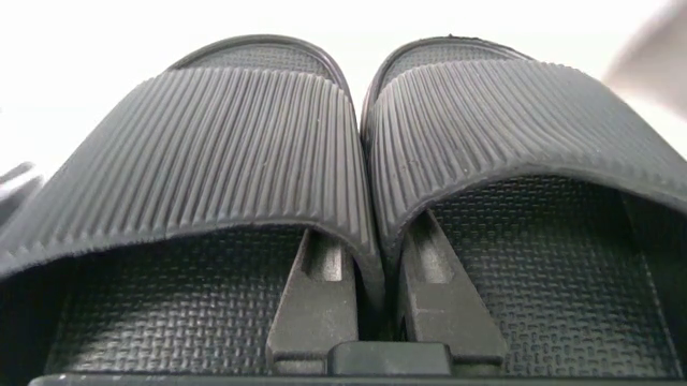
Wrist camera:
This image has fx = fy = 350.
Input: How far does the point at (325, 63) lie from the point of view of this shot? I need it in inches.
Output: 5.2
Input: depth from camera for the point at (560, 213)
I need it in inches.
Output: 4.2
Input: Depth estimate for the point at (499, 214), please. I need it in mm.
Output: 105
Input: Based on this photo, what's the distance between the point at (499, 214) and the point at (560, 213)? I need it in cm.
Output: 1.9
